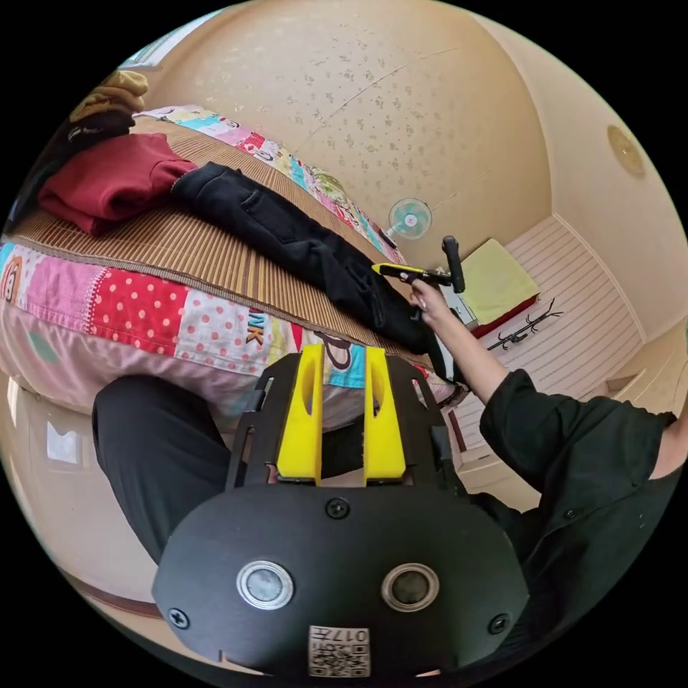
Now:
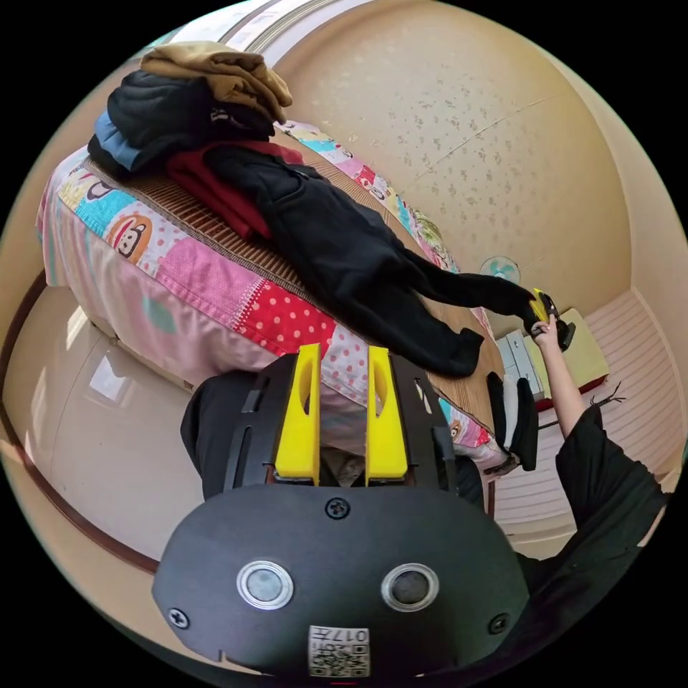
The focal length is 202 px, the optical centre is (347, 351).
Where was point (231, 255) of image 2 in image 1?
[79, 257]
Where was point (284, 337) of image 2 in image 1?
[131, 322]
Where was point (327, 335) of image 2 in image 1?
[178, 305]
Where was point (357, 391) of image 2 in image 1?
[238, 360]
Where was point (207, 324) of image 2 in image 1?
[68, 336]
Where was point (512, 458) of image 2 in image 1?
[459, 387]
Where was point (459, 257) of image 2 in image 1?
[366, 206]
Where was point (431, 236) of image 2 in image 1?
[331, 189]
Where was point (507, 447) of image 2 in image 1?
[450, 378]
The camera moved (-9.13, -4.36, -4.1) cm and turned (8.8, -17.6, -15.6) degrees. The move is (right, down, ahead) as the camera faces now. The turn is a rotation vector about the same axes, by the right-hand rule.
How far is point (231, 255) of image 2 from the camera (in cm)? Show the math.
Match in image 1: (79, 257)
Lens distortion: too large to triangulate
Depth ≈ 24.4 cm
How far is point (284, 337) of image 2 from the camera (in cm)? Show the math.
Match in image 1: (131, 322)
Lens distortion: too large to triangulate
Depth ≈ 26.4 cm
